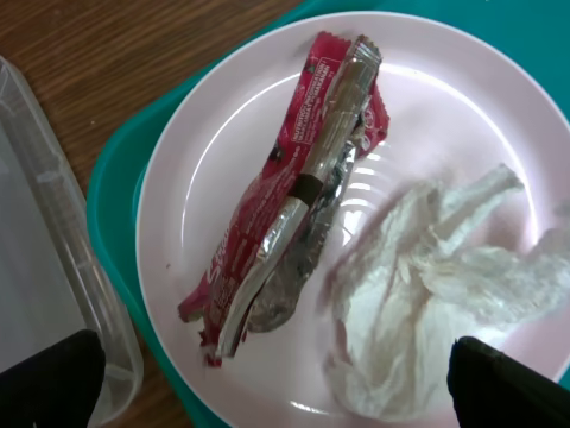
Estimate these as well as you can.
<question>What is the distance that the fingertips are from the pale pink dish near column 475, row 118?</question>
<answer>about 13.9 cm</answer>
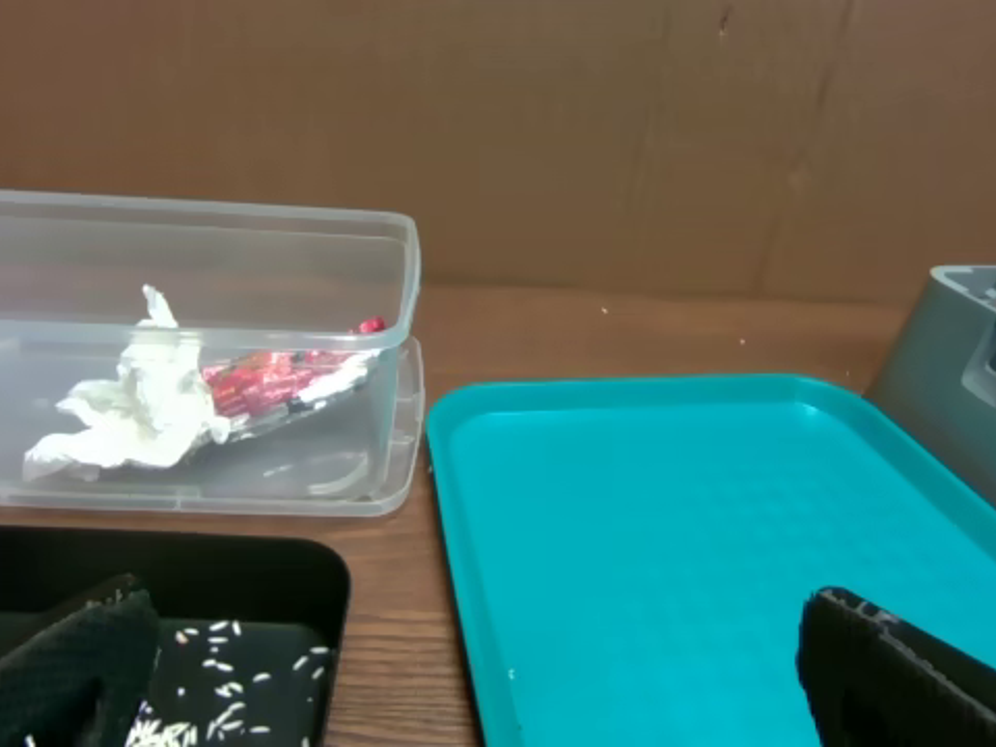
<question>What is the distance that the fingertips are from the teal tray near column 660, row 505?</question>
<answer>about 29.5 cm</answer>
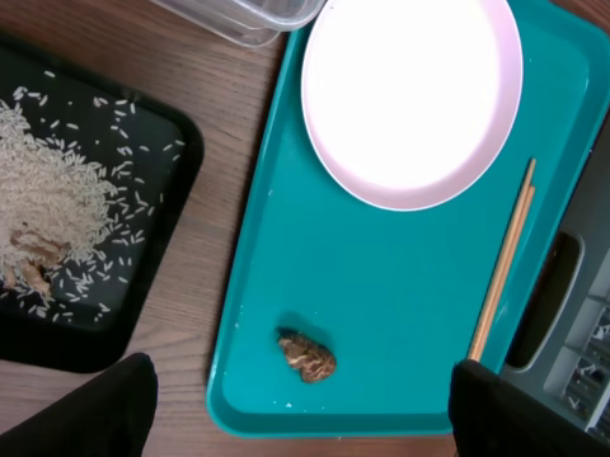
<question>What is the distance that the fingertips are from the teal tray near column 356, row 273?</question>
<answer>about 27.2 cm</answer>
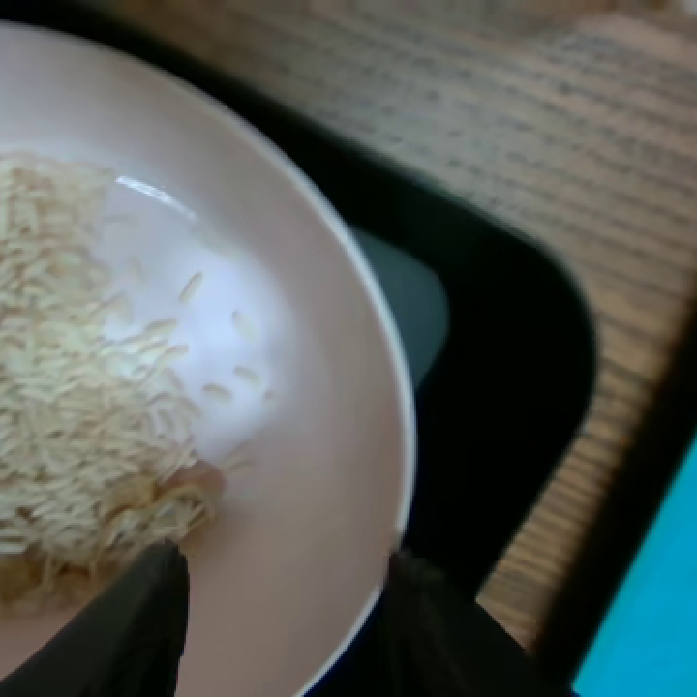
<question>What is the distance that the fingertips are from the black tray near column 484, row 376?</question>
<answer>about 6.8 cm</answer>
